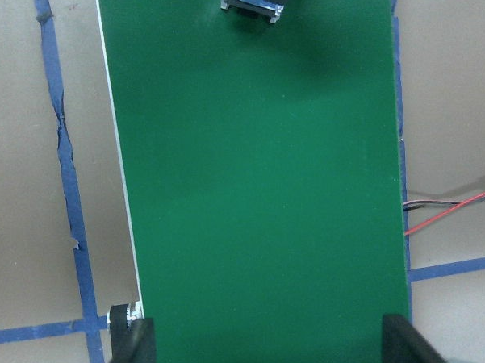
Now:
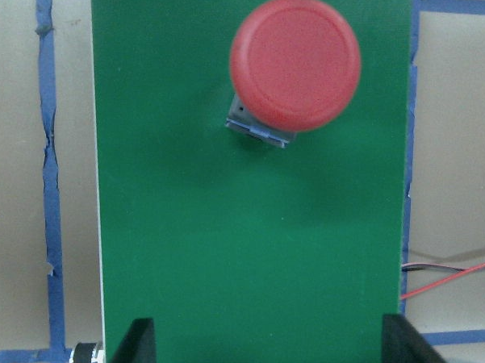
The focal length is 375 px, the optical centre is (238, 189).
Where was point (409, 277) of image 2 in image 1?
[410, 213]
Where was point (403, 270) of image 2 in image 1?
[404, 210]
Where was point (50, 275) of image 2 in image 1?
[76, 249]
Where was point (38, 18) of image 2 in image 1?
[37, 7]
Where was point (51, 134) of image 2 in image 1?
[61, 115]
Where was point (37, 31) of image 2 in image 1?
[37, 19]
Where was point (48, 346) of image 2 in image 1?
[81, 316]
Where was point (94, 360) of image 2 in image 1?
[129, 317]
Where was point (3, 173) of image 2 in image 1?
[20, 157]
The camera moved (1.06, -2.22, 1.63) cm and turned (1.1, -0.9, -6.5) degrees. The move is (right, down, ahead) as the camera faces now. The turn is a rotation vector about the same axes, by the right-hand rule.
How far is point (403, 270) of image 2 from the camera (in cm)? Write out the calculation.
In image 1: (404, 210)
Lens distortion: small
With the camera's turn undone = (404, 210) rotated by (-1.1, 0.9, 6.5) degrees = (407, 237)
Parallax in y = 237 - 270 = -33 px
Pixels from centre = 237 - 189 = 48 px
Depth = (focal length * move down - pixels from centre * move ahead) / parallax = (375 * (-2.22) - 48 * 1.63) / (-33) = (-832.5 - 78.24) / (-33) = -910.74 / (-33) = 27.6 cm
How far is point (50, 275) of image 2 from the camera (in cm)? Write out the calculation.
In image 1: (76, 249)
Lens distortion: small
With the camera's turn undone = (76, 249) rotated by (-1.1, 0.9, 6.5) degrees = (76, 238)
Parallax in y = 238 - 275 = -37 px
Pixels from centre = 238 - 189 = 49 px
Depth = (focal length * move down - pixels from centre * move ahead) / parallax = (375 * (-2.22) - 49 * 1.63) / (-37) = (-832.5 - 79.87) / (-37) = -912.37 / (-37) = 24.7 cm
